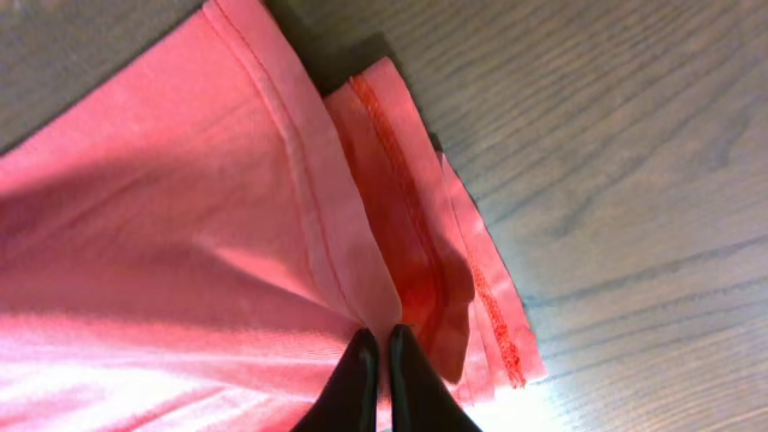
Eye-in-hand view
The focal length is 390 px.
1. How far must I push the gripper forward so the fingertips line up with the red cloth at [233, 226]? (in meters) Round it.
About 0.08 m.
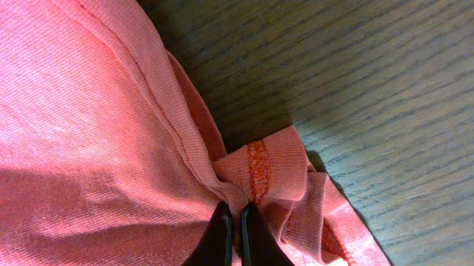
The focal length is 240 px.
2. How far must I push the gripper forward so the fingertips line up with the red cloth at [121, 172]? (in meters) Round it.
About 0.01 m.
